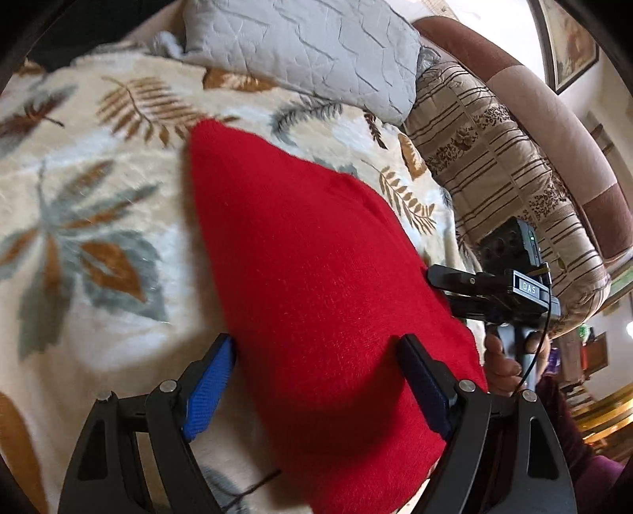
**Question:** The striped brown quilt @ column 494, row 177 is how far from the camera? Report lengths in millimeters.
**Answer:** The striped brown quilt @ column 494, row 177 appears at a camera distance of 427 millimeters.

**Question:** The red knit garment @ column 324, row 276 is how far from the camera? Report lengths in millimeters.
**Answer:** The red knit garment @ column 324, row 276 appears at a camera distance of 114 millimeters.

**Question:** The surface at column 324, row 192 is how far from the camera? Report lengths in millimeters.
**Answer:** The surface at column 324, row 192 appears at a camera distance of 184 millimeters.

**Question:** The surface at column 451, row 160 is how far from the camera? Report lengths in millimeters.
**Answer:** The surface at column 451, row 160 appears at a camera distance of 501 millimeters.

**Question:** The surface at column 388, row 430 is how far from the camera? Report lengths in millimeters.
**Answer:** The surface at column 388, row 430 appears at a camera distance of 91 millimeters.

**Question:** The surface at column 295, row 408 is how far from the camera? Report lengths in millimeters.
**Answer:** The surface at column 295, row 408 appears at a camera distance of 91 millimeters.

